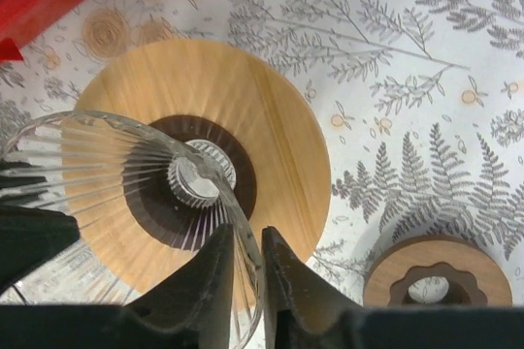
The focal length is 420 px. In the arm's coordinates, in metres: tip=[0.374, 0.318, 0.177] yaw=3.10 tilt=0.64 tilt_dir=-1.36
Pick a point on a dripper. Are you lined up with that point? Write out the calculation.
Dripper: pixel (117, 185)
Going straight down, the gripper lands at: (260, 209)
Gap right in the image ≈ -0.063 m
Gap up in the image ≈ 0.008 m
Image right, in the arm's axes = (cos(yaw), sin(yaw)) = (cos(3.10), sin(3.10)) = (-0.999, 0.042)
Image up, in the arm's axes = (-sin(yaw), cos(yaw)) = (-0.042, -0.999)
Move = gap right × image right + gap up × image up = -0.063 × (-0.999, 0.042) + 0.008 × (-0.042, -0.999) = (0.063, -0.011) m
New position = tip + move = (0.374, 0.318) + (0.063, -0.011) = (0.437, 0.307) m
Distance to move = √(0.063² + (-0.011)²) = 0.064 m
Lined up (within 0.02 m)? 0.064 ≥ 0.02, so no
